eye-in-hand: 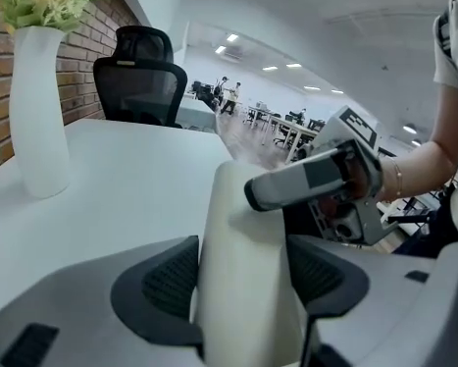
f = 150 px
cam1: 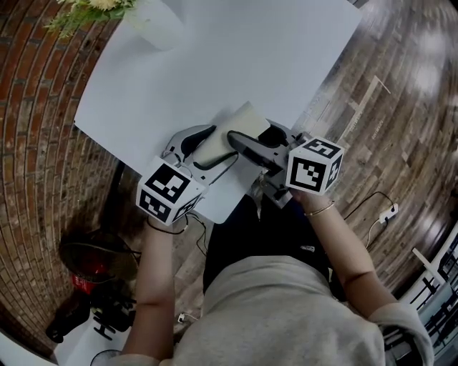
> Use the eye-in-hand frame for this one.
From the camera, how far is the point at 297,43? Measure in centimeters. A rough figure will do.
205
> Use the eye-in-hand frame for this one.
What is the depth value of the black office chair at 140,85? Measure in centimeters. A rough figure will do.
54
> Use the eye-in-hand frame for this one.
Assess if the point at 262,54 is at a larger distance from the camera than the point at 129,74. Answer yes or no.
Yes
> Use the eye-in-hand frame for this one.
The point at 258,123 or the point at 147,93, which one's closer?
point at 147,93
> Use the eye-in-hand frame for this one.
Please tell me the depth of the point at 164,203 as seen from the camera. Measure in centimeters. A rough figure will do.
24
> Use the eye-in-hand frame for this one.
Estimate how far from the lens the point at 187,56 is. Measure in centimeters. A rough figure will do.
408
